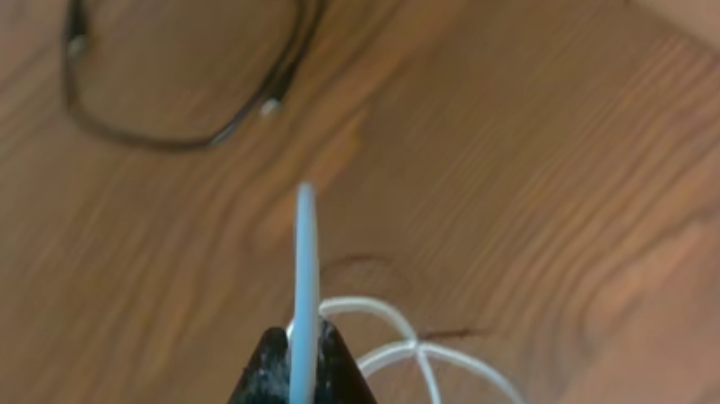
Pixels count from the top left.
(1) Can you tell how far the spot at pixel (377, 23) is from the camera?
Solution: Around 39.4 centimeters
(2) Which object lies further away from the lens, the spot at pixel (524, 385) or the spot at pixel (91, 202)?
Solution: The spot at pixel (91, 202)
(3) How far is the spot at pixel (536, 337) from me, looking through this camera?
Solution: Around 34.3 centimeters
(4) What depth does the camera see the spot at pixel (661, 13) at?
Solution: Around 37.1 centimeters
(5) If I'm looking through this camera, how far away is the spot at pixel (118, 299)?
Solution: Around 37.2 centimeters
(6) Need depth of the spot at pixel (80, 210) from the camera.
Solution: Around 38.8 centimeters
